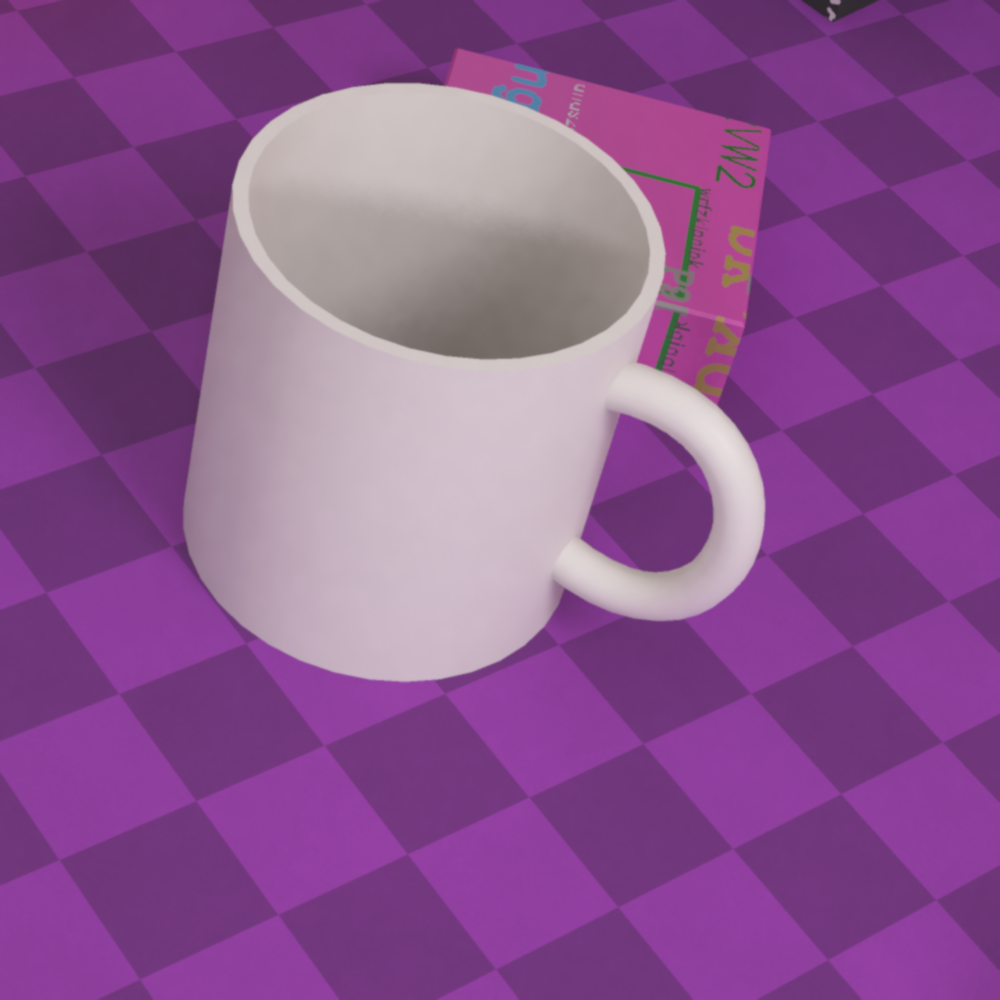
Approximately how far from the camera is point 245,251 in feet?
1.528

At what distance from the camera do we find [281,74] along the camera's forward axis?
0.649 metres

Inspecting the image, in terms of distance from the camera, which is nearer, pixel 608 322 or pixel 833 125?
pixel 608 322

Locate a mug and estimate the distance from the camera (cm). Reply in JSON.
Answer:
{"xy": [421, 455], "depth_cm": 46.9}

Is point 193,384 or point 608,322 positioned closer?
point 608,322

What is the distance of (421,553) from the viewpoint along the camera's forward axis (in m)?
0.488

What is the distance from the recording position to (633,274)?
0.499m

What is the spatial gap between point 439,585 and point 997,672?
13.4 centimetres

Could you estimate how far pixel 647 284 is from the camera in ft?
1.575

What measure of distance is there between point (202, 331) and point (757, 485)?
155 mm

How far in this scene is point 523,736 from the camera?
51.2 centimetres

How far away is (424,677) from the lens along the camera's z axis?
516mm

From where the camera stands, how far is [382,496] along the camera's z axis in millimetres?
477

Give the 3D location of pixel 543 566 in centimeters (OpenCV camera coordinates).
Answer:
(0.9, 1.3, 51.0)

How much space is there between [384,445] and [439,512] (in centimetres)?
2.0

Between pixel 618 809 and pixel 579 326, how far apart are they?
3.97 inches

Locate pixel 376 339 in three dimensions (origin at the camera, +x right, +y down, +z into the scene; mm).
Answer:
(-22, -29, 454)

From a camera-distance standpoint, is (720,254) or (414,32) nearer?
(720,254)
